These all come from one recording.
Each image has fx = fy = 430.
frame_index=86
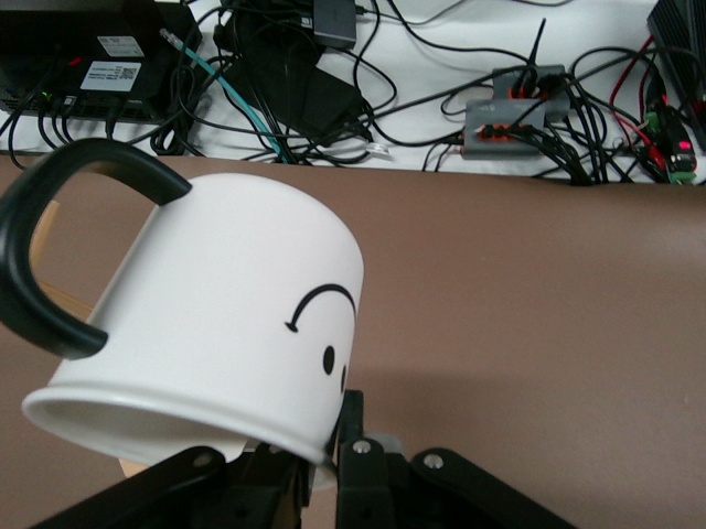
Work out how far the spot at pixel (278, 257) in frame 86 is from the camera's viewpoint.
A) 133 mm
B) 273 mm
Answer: A) 133 mm
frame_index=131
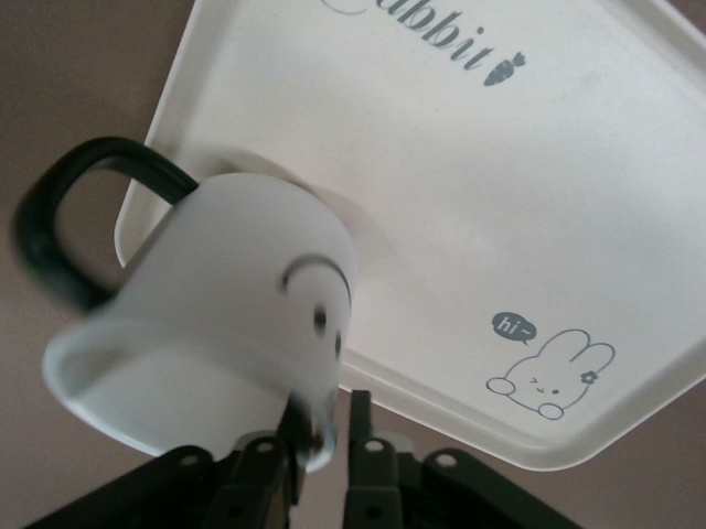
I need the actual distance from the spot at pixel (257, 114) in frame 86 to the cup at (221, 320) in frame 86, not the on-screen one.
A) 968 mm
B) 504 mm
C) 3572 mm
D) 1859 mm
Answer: B) 504 mm
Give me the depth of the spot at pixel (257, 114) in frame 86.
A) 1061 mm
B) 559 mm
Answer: B) 559 mm
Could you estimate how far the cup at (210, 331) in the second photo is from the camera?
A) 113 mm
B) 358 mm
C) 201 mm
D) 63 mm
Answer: A) 113 mm
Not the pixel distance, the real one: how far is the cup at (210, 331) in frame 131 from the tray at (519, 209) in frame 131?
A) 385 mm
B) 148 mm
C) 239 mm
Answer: B) 148 mm
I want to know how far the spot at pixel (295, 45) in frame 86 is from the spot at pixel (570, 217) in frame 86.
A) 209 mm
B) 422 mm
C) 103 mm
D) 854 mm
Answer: B) 422 mm
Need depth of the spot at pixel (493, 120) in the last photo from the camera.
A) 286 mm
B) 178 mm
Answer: B) 178 mm
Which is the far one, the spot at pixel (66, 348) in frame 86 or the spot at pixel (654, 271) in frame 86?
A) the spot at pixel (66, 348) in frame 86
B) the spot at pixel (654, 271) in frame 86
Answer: B) the spot at pixel (654, 271) in frame 86
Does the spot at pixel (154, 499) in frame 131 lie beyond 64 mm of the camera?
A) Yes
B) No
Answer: A) Yes
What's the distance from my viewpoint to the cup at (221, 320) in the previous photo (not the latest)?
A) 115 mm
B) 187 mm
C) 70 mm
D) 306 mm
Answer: A) 115 mm
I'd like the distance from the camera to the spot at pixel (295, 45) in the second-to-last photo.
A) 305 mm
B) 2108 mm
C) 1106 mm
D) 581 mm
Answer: D) 581 mm
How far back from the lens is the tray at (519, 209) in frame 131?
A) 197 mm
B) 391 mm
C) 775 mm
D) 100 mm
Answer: A) 197 mm
